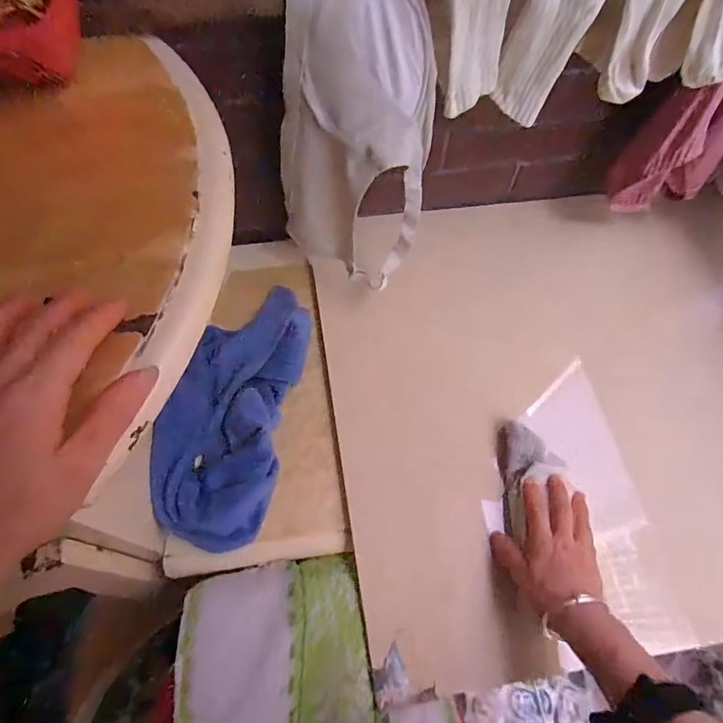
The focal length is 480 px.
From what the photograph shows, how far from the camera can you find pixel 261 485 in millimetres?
523

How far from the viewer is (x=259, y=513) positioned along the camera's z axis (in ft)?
1.693

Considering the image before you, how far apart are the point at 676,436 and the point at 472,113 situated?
0.567 m

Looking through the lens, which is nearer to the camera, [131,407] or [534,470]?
[131,407]

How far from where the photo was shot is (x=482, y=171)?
692 millimetres

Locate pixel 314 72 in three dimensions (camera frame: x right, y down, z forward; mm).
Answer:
(-45, -267, 438)

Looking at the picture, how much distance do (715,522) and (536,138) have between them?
22.47 inches

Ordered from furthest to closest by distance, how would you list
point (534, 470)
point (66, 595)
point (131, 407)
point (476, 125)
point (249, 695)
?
point (476, 125), point (534, 470), point (249, 695), point (66, 595), point (131, 407)

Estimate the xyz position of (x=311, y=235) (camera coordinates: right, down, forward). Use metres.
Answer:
(-0.066, -0.161, 0.607)

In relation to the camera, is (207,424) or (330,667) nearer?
(330,667)

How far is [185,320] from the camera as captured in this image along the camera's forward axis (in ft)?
0.925

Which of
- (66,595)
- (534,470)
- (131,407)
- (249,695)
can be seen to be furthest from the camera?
(534,470)

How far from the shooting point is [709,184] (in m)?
0.692

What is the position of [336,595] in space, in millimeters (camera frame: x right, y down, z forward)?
(-26, 231, 476)

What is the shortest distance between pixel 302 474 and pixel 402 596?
255mm

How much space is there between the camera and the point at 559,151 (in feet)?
2.170

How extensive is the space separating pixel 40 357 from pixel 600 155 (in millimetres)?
676

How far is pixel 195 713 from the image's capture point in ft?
1.340

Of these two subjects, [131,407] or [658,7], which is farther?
[658,7]

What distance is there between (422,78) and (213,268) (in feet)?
0.917

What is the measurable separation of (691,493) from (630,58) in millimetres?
575

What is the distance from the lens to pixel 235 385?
54.9 centimetres

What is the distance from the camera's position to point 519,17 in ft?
1.441
